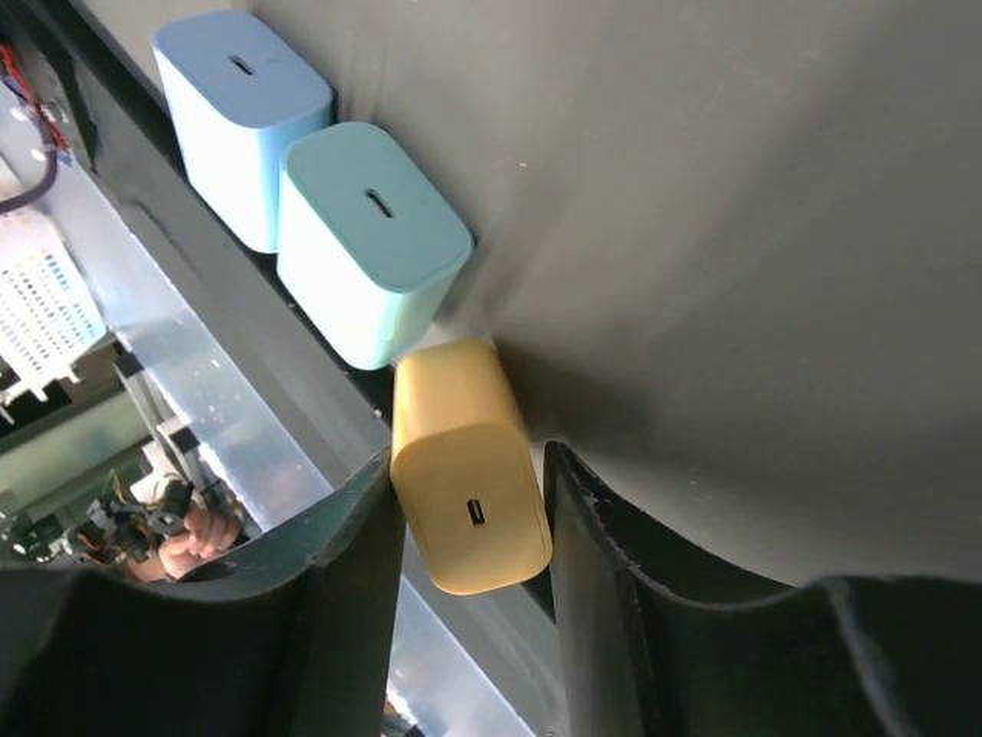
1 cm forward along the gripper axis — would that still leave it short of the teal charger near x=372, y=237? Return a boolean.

true

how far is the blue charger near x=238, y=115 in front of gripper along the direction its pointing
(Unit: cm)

I'd say 4.9 cm.

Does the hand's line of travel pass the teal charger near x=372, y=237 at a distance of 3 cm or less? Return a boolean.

false

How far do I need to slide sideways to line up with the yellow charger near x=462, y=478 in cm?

About 0.2 cm to the left, I think.

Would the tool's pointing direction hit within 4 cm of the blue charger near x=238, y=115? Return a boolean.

false

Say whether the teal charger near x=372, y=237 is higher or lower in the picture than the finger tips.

In the picture, the teal charger near x=372, y=237 appears higher than the finger tips.

